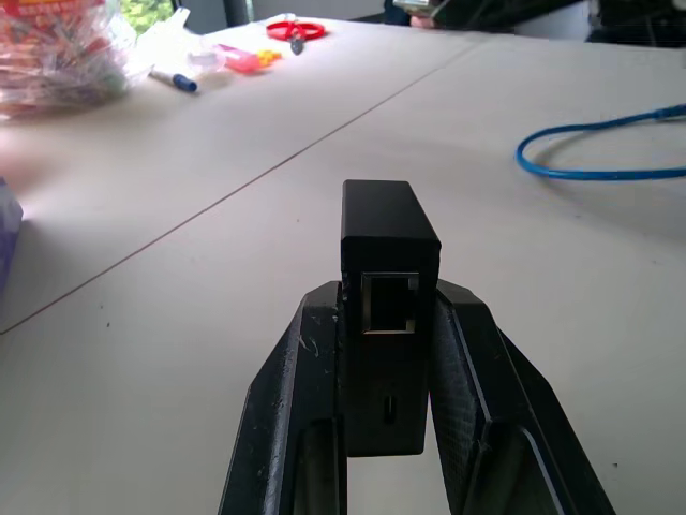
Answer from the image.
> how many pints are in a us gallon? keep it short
8 pints
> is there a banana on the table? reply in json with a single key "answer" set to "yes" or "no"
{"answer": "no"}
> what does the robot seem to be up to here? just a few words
plugging in a network cable, probably
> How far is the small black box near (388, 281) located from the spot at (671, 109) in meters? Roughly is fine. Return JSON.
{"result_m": 0.33}
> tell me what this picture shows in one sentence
a black gripper holds a small black block with a square port over a whitish table, with a blue cable to the right and a plastic bag, a marker and some other bits and pieces further back.
